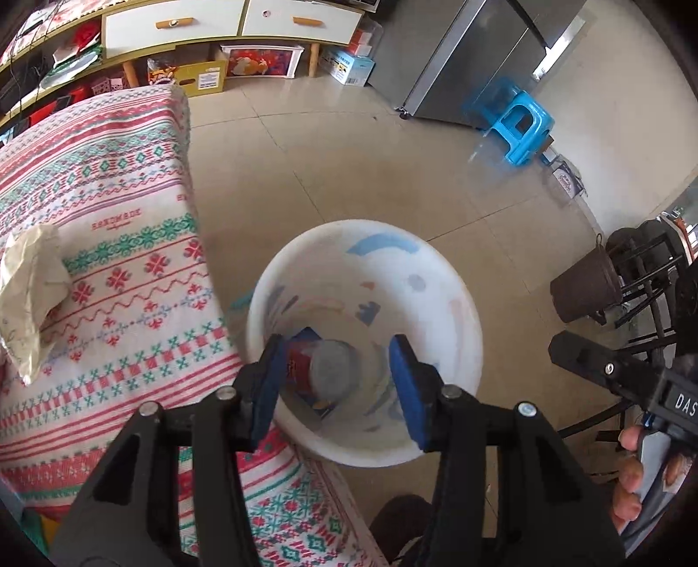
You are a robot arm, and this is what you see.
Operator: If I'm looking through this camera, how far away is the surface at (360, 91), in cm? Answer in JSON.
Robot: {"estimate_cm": 103.9}
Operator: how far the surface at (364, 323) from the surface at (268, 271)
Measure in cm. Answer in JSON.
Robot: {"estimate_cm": 21.7}
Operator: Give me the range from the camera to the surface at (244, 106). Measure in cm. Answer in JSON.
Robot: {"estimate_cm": 72.4}
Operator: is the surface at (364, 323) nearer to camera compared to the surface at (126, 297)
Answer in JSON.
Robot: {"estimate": false}
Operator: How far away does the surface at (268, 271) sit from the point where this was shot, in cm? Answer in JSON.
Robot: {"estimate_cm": 17.5}
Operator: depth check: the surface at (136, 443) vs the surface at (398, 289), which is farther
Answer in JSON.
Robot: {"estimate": "surface at (398, 289)"}
